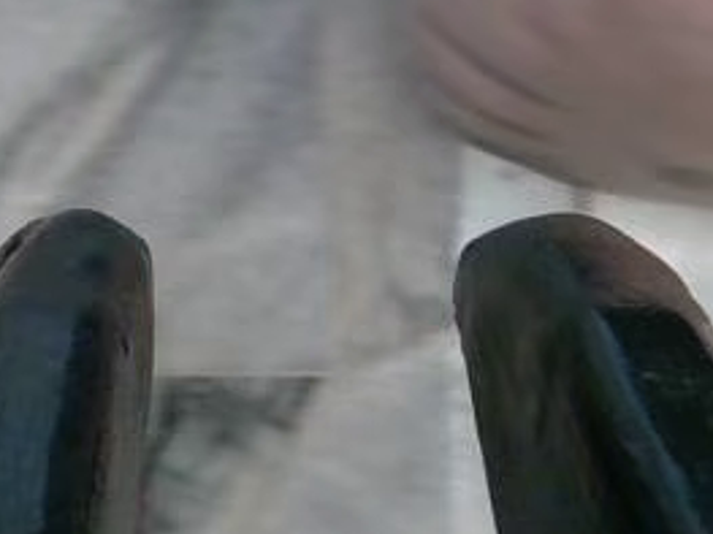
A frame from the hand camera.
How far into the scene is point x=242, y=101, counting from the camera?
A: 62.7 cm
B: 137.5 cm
A
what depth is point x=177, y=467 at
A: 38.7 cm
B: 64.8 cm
B
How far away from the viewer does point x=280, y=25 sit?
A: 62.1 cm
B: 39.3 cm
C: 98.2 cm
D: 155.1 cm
A
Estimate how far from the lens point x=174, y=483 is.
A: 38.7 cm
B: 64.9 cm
B
